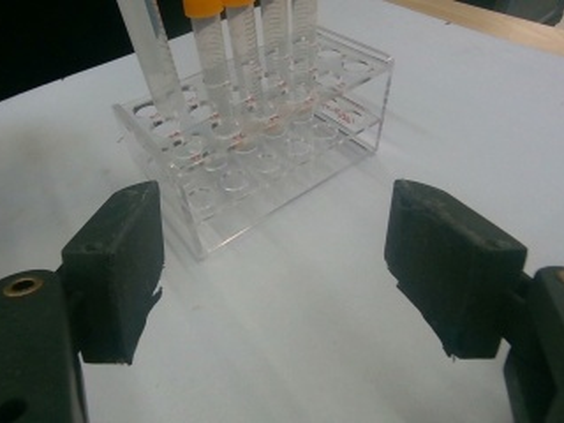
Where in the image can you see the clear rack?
(263, 166)

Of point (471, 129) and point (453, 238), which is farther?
point (471, 129)

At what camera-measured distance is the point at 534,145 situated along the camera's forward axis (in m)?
0.287

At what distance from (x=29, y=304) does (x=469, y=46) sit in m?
0.436

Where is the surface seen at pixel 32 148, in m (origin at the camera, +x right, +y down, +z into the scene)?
(-0.216, -0.054, 0.313)

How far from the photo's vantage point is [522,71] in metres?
0.355

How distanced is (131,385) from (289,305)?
8.9 cm

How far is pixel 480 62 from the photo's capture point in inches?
14.51

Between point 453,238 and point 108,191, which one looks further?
point 108,191

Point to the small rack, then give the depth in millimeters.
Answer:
[263, 133], 205 millimeters

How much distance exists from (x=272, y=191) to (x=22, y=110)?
280 mm

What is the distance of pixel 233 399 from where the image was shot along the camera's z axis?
0.580 feet

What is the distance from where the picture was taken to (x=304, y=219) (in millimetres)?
249

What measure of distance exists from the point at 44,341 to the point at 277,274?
172 millimetres

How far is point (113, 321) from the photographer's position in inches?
2.76

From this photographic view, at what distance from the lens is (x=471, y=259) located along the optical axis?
0.076m

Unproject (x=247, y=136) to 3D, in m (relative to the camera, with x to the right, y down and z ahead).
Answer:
(-0.018, -0.039, 0.199)

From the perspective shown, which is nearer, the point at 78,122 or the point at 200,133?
the point at 200,133

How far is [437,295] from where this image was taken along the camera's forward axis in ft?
0.280
